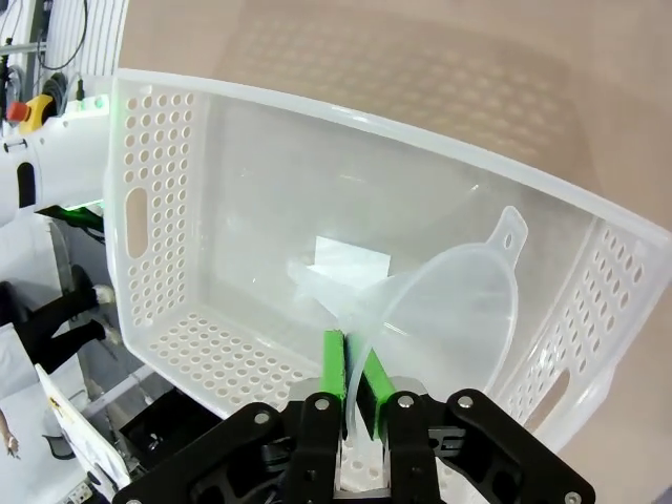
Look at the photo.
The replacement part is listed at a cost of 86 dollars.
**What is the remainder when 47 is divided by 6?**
The remainder when 47 is divided by 6 is 5.

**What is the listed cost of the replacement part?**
The listed cost of the replacement part is 86 dollars.

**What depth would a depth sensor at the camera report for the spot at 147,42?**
Maybe 25.0 centimeters.

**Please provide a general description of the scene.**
A black gripper with green finger pads is positioned at a translucent funnel in a white plastic basket with perforated sides. A small white square item also lies in the basket, which rests on a light brown surface. Various pieces of equipment and part of a person are visible in the background on the left.

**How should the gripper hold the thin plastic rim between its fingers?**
Gently but firmly, without bending it.

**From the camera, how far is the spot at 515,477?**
The depth is 8.2 centimeters.

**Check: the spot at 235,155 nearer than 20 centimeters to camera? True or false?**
false

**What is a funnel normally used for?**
A funnel is normally used to guide liquids or fine materials into a container with a narrow opening.

